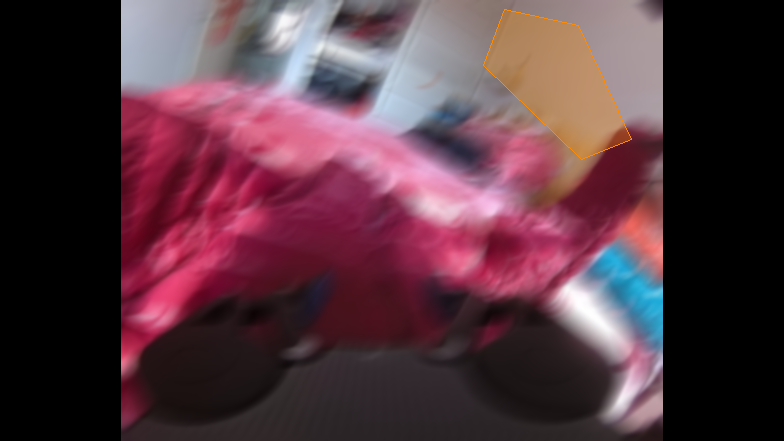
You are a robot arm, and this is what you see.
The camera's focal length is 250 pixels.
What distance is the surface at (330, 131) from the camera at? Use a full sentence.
The distance from the camera to the surface at (330, 131) is 0.76m.
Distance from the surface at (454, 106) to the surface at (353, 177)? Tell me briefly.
Straight-line distance, the surface at (353, 177) to the surface at (454, 106): 2.03m.
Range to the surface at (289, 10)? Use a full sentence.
Measured from the camera, the surface at (289, 10) is 3.93m away.
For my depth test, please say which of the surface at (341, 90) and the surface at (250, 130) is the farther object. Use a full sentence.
Between the surface at (250, 130) and the surface at (341, 90), the one that lies farther from the camera is the surface at (341, 90).
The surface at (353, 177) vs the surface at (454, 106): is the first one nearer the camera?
yes
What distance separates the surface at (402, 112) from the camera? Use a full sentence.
The z-distance from the camera to the surface at (402, 112) is 2.25m.
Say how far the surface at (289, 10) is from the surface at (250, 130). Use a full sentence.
The real-world distance between the surface at (289, 10) and the surface at (250, 130) is approximately 5.75m.
